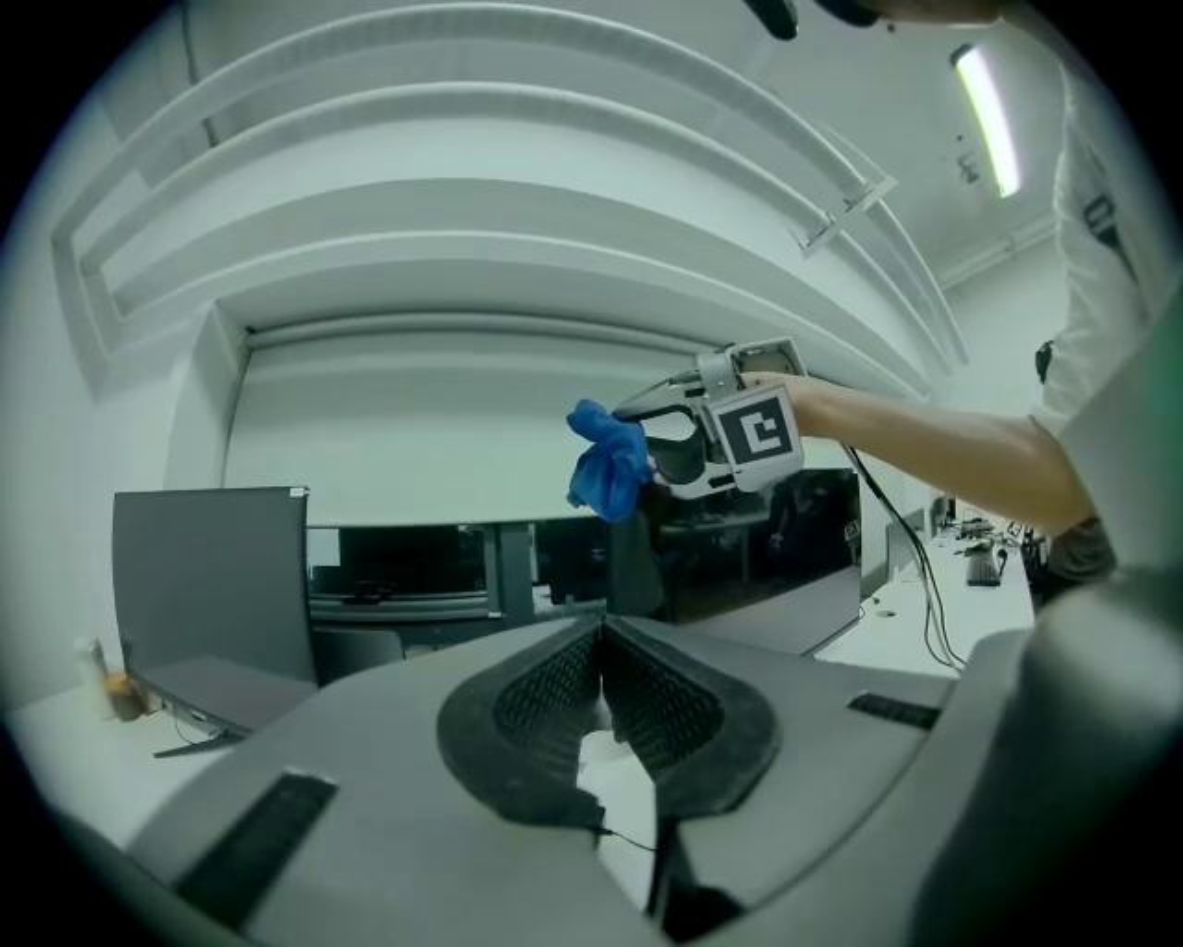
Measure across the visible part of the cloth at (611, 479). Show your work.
Real span ~ 10.6 cm
Edges: (610, 412), (612, 519)
Span in pixels = sqrt((612 - 610)**2 + (519 - 412)**2) = 107 px
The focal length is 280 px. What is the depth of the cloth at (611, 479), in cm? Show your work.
Distance = focal length * real span / span in pixels = 280 * 10.6 / 107 = 27.7 cm
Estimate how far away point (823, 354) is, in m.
1.024
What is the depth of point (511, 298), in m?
0.717
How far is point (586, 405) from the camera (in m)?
0.286
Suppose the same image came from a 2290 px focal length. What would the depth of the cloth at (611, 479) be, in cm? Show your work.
Distance = focal length * real span / span in pixels = 2290 * 10.6 / 107 = 226.9 cm
